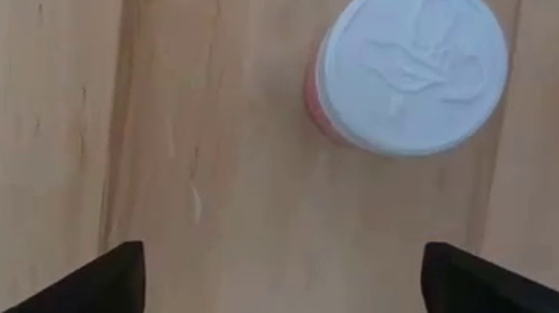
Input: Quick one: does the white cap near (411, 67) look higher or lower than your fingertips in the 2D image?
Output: Higher
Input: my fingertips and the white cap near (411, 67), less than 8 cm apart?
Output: Yes
